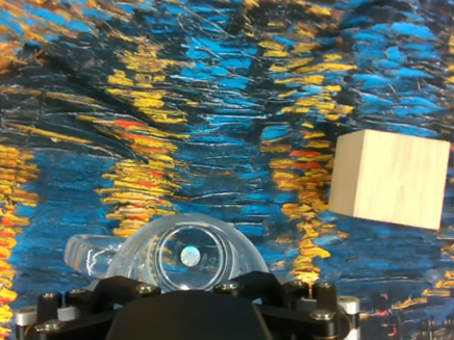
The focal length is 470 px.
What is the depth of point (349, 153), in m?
0.35
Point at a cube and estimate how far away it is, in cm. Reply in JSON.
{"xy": [391, 164], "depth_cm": 32.4}
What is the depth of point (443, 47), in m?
0.39
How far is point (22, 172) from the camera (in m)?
0.38
